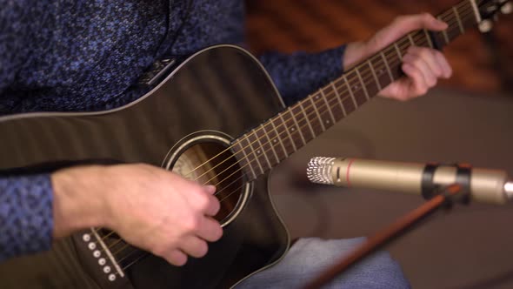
Query: For the microphone clip and the guitar sound hole, whose distance to the camera is larger?
Result: the guitar sound hole
Query: Is the microphone clip's width under 29 millimeters?
Result: no
Query: What is the real-world size of the guitar sound hole at its longest?
Result: 98 millimeters
Query: From where this photo was taken, how far away is the guitar string at pixel (323,113)?
Result: 1038 millimeters
